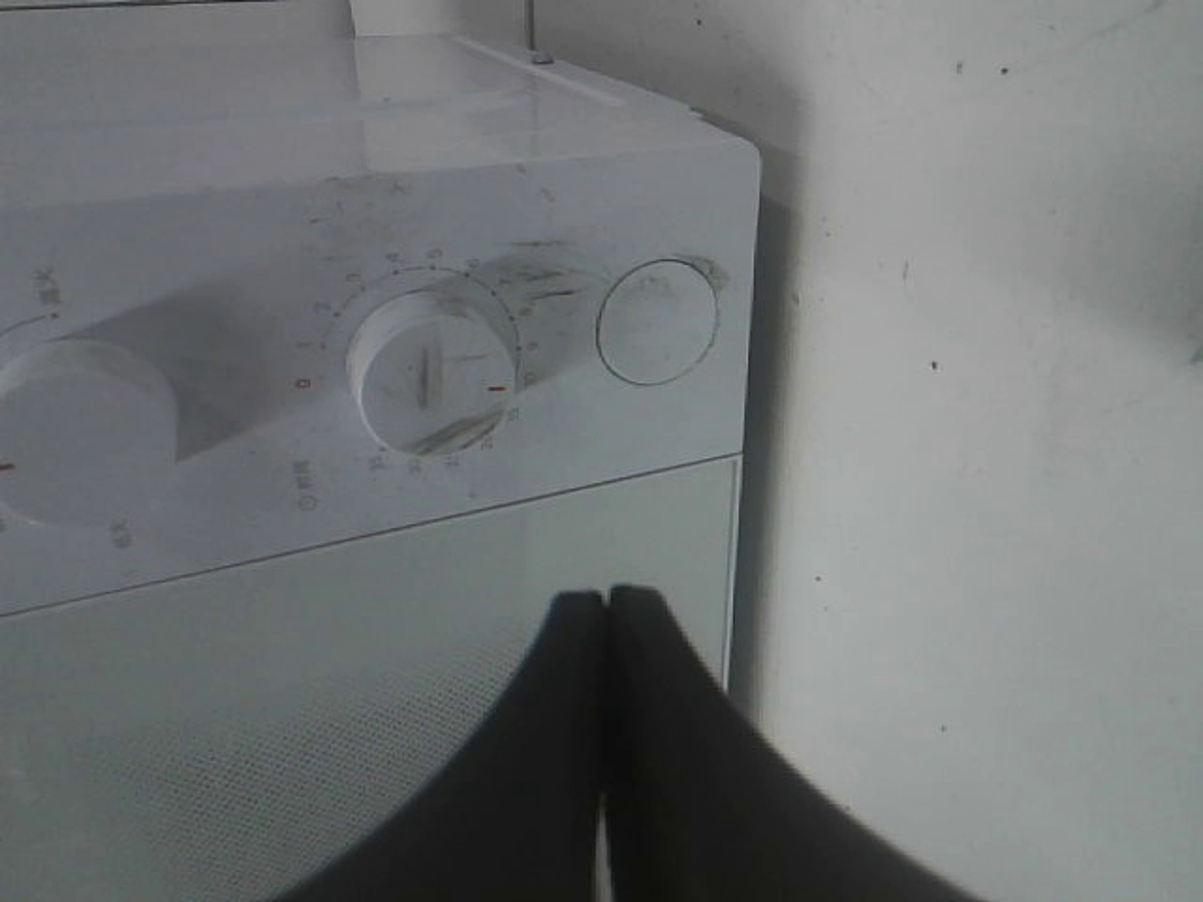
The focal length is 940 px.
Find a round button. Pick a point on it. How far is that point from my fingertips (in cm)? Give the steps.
Where the fingertips would meet: at (602, 657), depth ≈ 12.0 cm
Round button: at (658, 324), depth ≈ 25.2 cm
Forward = object depth - fingertip depth = 25.2 - 12.0 = 13.2 cm
Right of the fingertips ≈ 1.5 cm
Down from the fingertips ≈ -5.5 cm
Distance = sqrt(forward^2 + right^2 + down^2) = sqrt(13.2^2 + 1.5^2 + (-5.5)^2) = 14.4 cm
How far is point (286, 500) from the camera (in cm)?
23.4
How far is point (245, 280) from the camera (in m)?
0.209
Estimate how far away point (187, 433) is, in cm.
21.7
